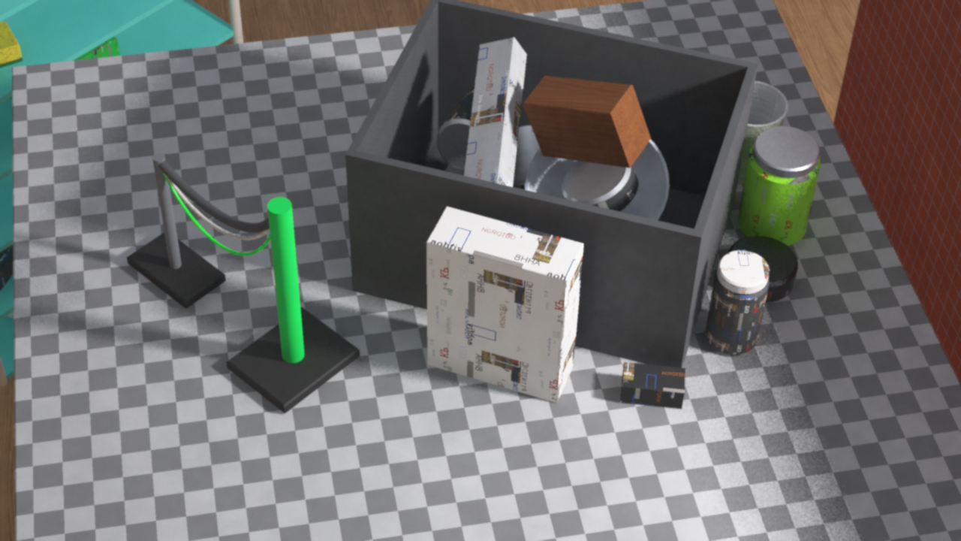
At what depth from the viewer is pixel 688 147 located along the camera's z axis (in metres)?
2.154

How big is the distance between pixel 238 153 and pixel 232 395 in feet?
1.316

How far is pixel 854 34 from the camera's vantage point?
2.607 meters

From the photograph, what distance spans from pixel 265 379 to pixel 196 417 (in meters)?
0.087

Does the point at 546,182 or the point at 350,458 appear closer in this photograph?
the point at 350,458

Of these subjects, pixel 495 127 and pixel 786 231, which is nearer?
pixel 495 127

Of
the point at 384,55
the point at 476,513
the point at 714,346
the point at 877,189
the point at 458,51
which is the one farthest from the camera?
the point at 877,189

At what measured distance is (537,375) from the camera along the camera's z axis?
194.9 cm

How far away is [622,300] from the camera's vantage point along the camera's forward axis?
1952mm

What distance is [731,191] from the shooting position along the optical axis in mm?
2118

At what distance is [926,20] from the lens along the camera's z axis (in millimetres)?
2342

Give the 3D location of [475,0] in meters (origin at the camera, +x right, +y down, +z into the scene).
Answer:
(-0.011, -0.592, 3.842)

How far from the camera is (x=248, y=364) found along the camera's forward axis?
1.983 m

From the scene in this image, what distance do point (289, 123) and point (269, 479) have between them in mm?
576

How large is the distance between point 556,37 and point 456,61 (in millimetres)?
144

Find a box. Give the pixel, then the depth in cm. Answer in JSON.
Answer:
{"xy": [495, 112], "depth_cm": 198.8}

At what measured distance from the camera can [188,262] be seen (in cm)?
209.1

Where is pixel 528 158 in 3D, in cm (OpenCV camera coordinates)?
(5.7, -13.2, 208.0)
